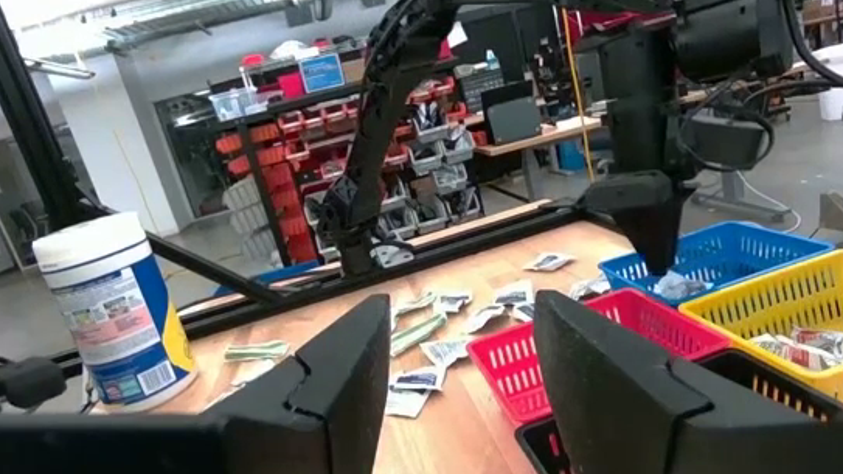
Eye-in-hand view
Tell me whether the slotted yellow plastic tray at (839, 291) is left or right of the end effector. Right
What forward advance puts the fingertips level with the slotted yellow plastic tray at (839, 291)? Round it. 10 inches
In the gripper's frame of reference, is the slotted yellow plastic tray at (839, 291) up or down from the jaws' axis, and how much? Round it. 5 inches down
